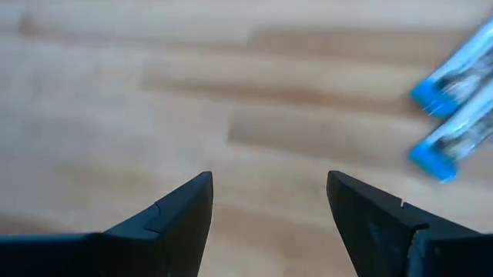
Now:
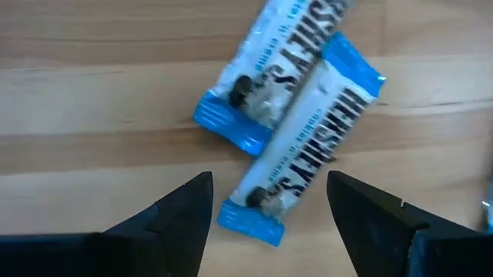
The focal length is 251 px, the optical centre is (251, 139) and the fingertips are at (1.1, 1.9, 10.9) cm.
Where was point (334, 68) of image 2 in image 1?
out of view
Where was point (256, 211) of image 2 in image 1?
[438, 153]
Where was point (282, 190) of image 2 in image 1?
[463, 140]
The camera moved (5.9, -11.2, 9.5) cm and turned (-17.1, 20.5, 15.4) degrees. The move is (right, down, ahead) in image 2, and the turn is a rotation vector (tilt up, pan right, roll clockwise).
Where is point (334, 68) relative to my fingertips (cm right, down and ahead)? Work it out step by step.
Match in image 1: out of view, so can't triangulate
Depth by eye ≈ 10.2 cm
Right of the camera = (x - centre x) · depth / focal length = (334 - 251) · 10.2 / 251 = 3.4 cm
Down from the camera = (y - centre y) · depth / focal length = (68 - 139) · 10.2 / 251 = -2.9 cm
Offset = (right, down, depth) - fingertips = (3.4, -2.9, 10.2) - (1.1, 1.9, 10.9) = (2.3, -4.8, -0.7) cm
If I closed now, would that point be between the fingertips? no
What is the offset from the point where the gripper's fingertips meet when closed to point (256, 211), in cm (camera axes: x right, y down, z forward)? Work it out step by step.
Match in image 1: (438, 153)
Lens distortion: small
Without the rotation = (438, 153) rotated by (17.1, -20.5, -15.4) degrees = (318, 47)
Parallax in y = 47 - 211 = -164 px
Pixels from centre = 47 - 139 = -92 px
Depth = (focal length · move down - pixels from centre · move ahead) / parallax = (251 · (-11.2) - (-92) · 9.5) / (-164) = (-2811.2 - (-874)) / (-164) = -1937.2 / (-164) = 11.8 cm
Right of the camera = (x - centre x) · depth / focal length = (256 - 251) · 11.8 / 251 = 0.2 cm
Down from the camera = (y - centre y) · depth / focal length = (211 - 139) · 11.8 / 251 = 3.4 cm
Offset = (right, down, depth) - fingertips = (0.2, 3.4, 11.8) - (1.1, 1.9, 10.9) = (-0.9, 1.5, 0.9) cm
If I closed now, would that point be between the fingertips? maybe
